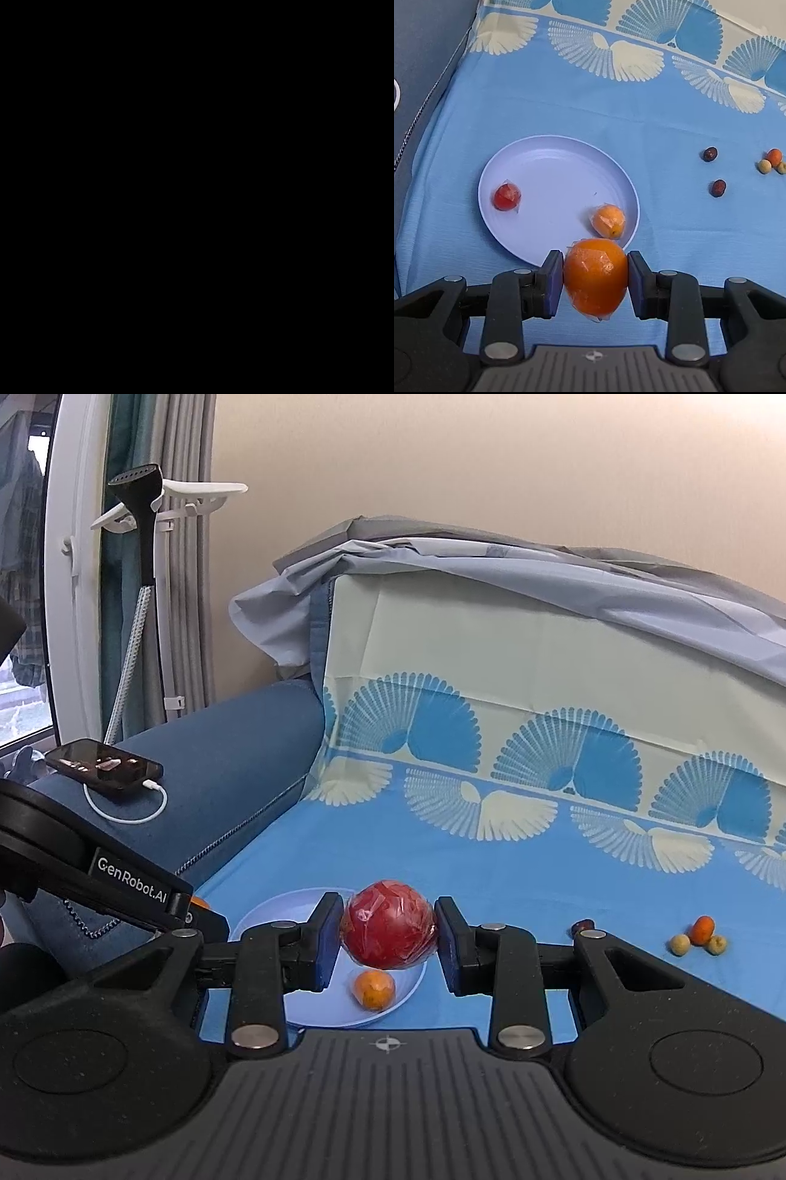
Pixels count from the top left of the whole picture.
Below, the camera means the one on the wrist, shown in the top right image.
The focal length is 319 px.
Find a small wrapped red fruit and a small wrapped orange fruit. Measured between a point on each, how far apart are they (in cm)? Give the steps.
Small wrapped red fruit: pixel (506, 196), depth ≈ 35.6 cm
Small wrapped orange fruit: pixel (608, 221), depth ≈ 36.9 cm
Offset across the image ≈ 12.1 cm
Depth offset = 36.9 - 35.6 = 1.3 cm
Straight-line distance = √(offset across the image² + depth offset²) = √(12.1² + 1.3²) = 12.2 cm
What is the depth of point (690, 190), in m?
0.483
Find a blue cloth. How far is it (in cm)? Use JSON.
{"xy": [692, 117], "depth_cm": 60.6}
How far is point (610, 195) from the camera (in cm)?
42.5
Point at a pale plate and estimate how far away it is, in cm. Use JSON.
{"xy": [559, 169], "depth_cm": 42.8}
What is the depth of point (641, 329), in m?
0.328
